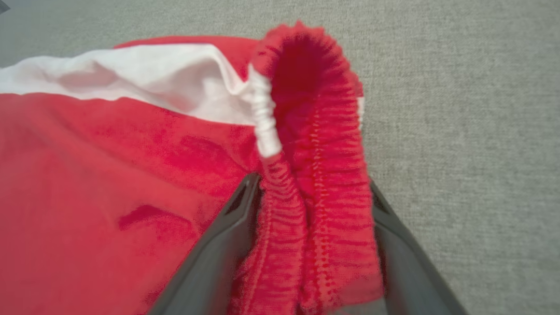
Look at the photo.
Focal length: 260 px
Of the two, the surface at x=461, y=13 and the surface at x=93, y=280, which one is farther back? The surface at x=461, y=13
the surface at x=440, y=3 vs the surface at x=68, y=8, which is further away The surface at x=68, y=8
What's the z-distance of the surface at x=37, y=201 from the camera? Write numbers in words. Thirteen centimetres
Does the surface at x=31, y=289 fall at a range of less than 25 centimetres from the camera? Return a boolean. True
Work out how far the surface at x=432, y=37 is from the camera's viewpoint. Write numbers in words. Thirteen centimetres
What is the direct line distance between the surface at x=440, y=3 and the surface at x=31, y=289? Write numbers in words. Twenty-five centimetres
